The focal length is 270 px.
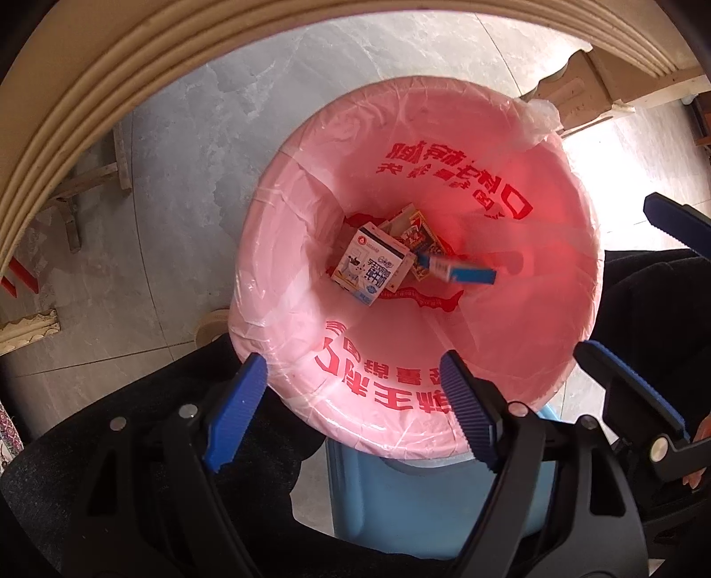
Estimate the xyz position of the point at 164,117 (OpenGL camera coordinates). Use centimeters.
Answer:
(-37.6, 33.2, -36.0)

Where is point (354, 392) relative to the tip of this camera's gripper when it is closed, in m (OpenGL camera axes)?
(-0.001, -0.048, -0.072)

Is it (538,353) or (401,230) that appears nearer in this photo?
(538,353)

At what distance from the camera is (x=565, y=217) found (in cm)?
16.5

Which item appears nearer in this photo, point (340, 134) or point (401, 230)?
point (340, 134)

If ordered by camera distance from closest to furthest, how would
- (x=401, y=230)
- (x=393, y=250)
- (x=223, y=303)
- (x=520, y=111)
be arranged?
1. (x=520, y=111)
2. (x=393, y=250)
3. (x=401, y=230)
4. (x=223, y=303)

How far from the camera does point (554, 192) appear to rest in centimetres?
16.2

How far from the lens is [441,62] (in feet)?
1.19

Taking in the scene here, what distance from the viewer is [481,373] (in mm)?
225

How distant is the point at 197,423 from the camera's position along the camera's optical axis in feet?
0.21

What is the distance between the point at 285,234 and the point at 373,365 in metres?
0.16

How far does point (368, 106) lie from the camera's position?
133mm

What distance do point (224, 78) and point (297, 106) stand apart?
0.571 ft

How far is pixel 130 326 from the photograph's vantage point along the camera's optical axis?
1.398 ft

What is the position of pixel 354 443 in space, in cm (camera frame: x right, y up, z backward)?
(-0.1, -10.3, -15.9)

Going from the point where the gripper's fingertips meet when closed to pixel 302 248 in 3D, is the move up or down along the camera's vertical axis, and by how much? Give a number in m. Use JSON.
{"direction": "up", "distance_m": 0.065}

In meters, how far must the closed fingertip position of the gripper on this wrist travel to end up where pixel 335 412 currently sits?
0.06

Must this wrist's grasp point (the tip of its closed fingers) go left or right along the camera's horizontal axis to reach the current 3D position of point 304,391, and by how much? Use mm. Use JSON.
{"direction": "left", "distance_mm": 32}

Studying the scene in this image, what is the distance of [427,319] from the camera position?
1.147 ft

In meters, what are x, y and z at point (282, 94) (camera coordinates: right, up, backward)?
(-0.124, 0.325, -0.369)

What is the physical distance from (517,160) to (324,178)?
14.9 centimetres

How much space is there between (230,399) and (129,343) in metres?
0.58

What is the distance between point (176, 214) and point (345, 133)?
1.311ft

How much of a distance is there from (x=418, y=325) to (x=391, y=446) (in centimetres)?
19.2

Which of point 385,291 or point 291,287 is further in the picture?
point 385,291

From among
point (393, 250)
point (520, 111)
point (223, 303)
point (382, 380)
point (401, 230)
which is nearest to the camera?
point (520, 111)

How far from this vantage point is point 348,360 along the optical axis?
229 millimetres
